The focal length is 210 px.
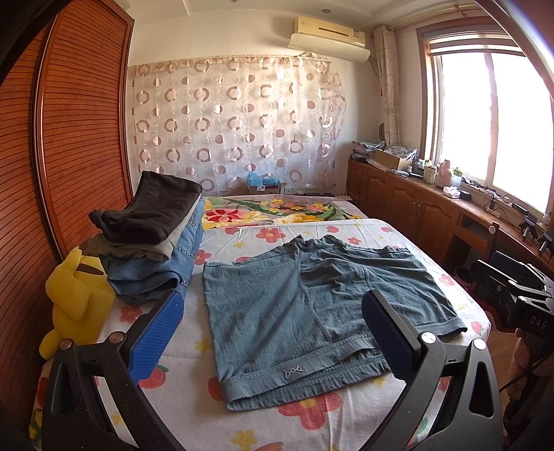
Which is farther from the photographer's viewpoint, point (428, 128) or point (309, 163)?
point (309, 163)

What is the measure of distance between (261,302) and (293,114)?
2.045m

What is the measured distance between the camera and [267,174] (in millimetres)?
2127

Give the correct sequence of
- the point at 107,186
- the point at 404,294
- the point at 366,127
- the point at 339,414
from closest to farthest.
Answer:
the point at 339,414, the point at 404,294, the point at 107,186, the point at 366,127

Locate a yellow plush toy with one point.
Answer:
(74, 298)

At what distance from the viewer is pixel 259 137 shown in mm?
1954

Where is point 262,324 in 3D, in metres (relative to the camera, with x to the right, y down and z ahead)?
(-0.012, 0.119, 0.277)

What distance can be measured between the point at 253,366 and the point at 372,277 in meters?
0.263

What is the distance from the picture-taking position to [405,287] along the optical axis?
335 mm

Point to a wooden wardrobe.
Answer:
(69, 156)

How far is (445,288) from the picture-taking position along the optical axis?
1.074ft

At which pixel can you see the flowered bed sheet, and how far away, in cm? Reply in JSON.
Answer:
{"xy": [194, 347], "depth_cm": 24.3}

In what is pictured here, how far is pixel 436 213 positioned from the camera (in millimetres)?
1166

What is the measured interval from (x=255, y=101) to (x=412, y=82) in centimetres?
160.6

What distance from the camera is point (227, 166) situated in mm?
2028

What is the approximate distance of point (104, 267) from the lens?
26.1 cm

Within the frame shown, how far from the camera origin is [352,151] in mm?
2145

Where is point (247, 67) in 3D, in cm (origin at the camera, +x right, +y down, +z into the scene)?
(-23.8, -161.0, 158.9)

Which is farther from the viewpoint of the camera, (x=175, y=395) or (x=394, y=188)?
(x=394, y=188)

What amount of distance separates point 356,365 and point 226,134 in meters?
2.089
